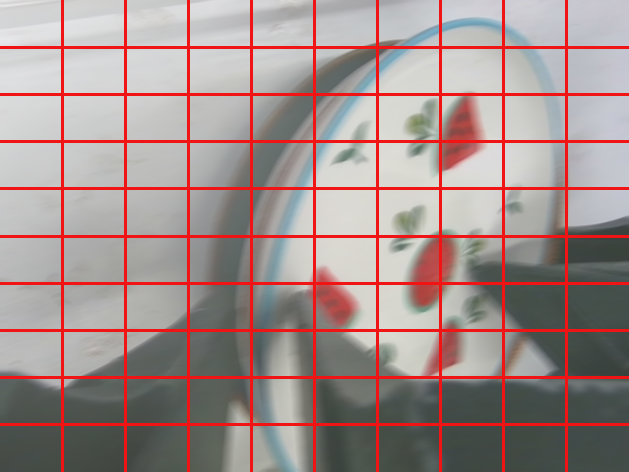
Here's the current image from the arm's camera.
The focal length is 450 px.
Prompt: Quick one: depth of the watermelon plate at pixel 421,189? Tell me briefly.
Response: The watermelon plate at pixel 421,189 appears at a camera distance of 19.0cm.

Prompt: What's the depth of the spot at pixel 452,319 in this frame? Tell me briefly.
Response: The spot at pixel 452,319 sits 23.4cm from the camera.

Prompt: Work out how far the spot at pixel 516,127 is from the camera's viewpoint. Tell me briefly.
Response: The distance between the lens and the spot at pixel 516,127 is 22.0cm.

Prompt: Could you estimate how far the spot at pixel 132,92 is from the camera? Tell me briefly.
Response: The range from the camera to the spot at pixel 132,92 is 16.8cm.

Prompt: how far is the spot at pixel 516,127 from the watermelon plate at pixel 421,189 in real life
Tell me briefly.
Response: From the watermelon plate at pixel 421,189 to the spot at pixel 516,127 it is 6.7cm.

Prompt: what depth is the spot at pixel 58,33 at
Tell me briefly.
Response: The depth of the spot at pixel 58,33 is 14.9cm.

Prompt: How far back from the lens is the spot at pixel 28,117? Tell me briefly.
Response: The camera is separated from the spot at pixel 28,117 by 14.8cm.

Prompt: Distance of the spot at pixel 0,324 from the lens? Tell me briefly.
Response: Measured from the camera, the spot at pixel 0,324 is 15.7cm away.

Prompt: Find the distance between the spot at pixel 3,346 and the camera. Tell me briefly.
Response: The distance from the camera to the spot at pixel 3,346 is 15.9cm.

